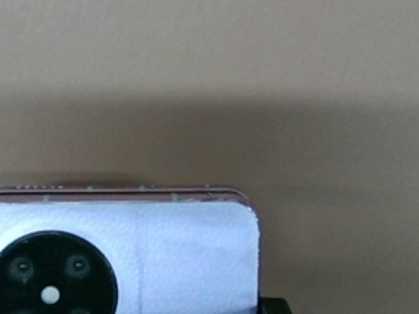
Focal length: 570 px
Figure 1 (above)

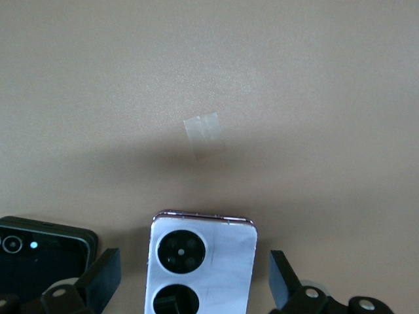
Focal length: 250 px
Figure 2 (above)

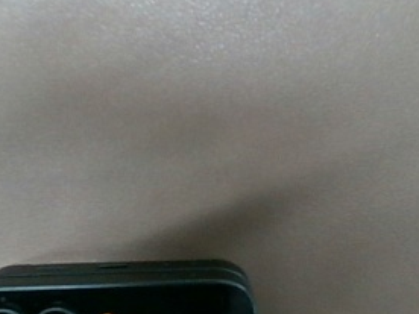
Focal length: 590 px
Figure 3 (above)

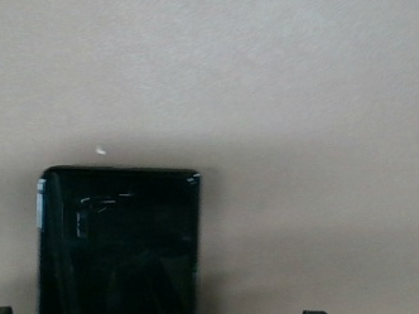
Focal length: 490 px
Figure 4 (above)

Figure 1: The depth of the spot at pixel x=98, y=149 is 18 cm.
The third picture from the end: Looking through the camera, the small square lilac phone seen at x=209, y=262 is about 18 cm away.
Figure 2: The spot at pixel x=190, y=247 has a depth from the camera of 17 cm.
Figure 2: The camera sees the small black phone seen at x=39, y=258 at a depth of 17 cm.
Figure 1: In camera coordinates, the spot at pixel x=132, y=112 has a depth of 18 cm.
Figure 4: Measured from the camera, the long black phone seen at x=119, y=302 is 22 cm away.
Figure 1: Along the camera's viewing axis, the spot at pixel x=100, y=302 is 14 cm out.
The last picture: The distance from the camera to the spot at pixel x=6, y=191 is 22 cm.
